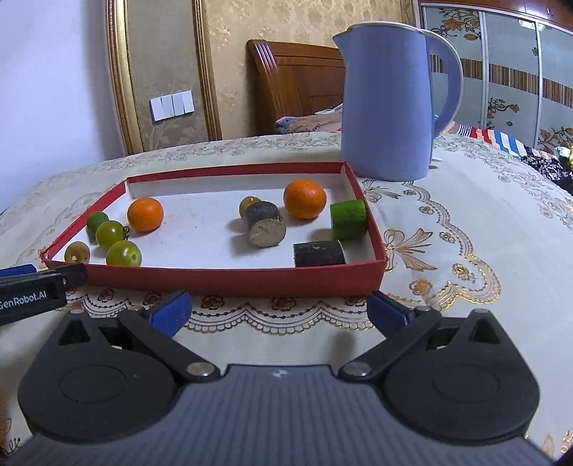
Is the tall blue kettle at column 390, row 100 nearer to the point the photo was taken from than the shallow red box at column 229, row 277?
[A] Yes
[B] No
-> [B]
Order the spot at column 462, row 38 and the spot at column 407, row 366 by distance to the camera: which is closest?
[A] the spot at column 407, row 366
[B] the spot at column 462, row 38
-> [A]
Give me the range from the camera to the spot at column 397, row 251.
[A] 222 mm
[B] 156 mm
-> [A]
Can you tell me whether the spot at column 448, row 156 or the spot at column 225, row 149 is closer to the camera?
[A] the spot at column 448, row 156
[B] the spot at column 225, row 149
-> [A]
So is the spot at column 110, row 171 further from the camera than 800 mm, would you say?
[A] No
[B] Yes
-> [A]
